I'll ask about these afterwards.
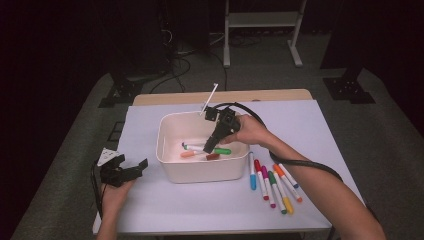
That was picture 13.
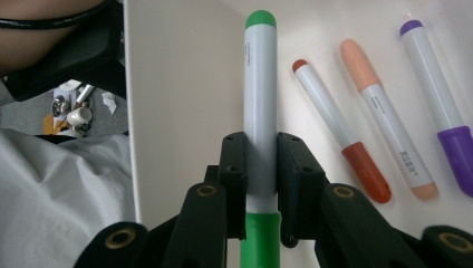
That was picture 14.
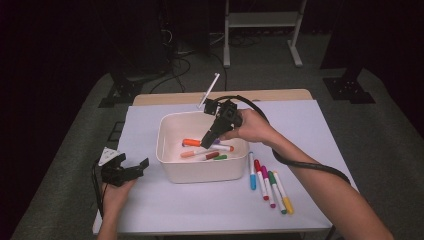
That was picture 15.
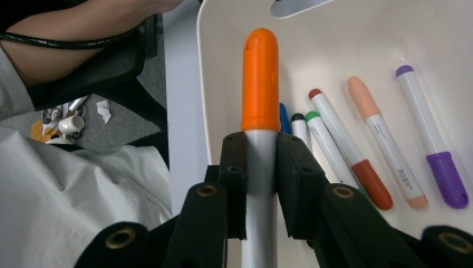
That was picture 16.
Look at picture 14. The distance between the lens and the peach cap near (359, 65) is 19.3 centimetres.
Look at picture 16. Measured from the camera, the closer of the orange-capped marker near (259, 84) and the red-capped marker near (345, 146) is the orange-capped marker.
